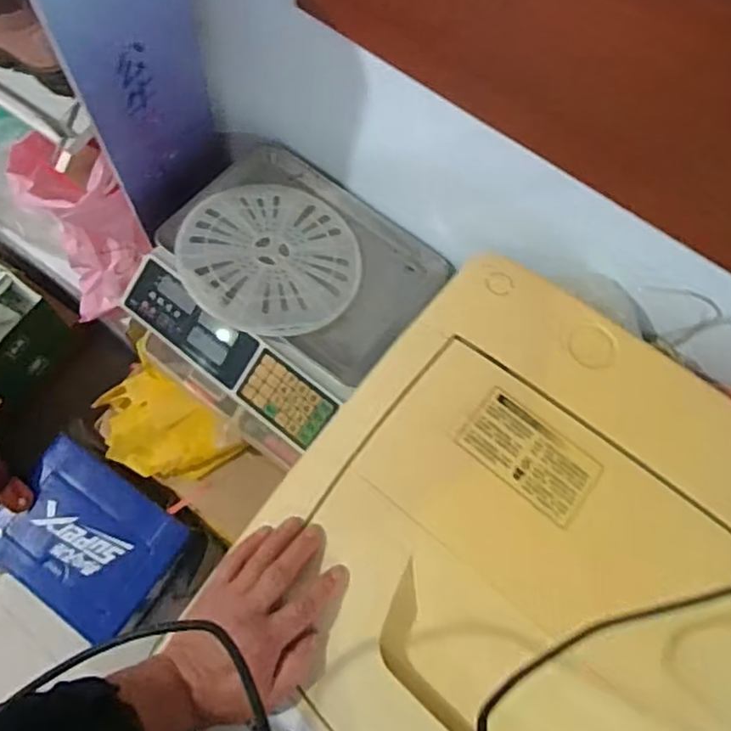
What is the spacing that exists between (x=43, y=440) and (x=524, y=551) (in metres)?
1.044

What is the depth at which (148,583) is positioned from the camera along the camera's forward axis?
106.0 centimetres

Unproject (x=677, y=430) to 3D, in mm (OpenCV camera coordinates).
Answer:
(258, 49, 580)

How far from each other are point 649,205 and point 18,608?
52.87 inches

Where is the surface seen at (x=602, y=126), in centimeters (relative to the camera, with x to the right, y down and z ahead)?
(20.0, -20.4, 54.5)

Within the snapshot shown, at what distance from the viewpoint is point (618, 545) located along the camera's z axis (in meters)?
0.544

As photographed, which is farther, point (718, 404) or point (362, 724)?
point (718, 404)

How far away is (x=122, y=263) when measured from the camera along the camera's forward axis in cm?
101.7

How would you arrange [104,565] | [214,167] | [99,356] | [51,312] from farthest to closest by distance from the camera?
[99,356] → [51,312] → [104,565] → [214,167]

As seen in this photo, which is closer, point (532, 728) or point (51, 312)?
point (532, 728)

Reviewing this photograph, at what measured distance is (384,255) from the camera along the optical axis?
2.805 ft

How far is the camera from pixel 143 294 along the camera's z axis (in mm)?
844

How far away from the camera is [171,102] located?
2.489ft

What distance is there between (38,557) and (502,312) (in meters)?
0.865

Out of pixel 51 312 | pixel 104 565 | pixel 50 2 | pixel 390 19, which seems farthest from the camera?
pixel 51 312

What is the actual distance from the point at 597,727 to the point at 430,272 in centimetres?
50.9

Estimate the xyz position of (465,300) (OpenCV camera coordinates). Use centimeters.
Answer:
(9.2, -6.4, 61.3)

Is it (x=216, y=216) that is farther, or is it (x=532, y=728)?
(x=216, y=216)

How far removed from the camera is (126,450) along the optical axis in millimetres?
1020

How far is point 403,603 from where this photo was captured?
0.562 meters

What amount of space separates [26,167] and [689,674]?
0.945m

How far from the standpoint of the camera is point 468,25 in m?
0.534

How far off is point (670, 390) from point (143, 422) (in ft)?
2.454
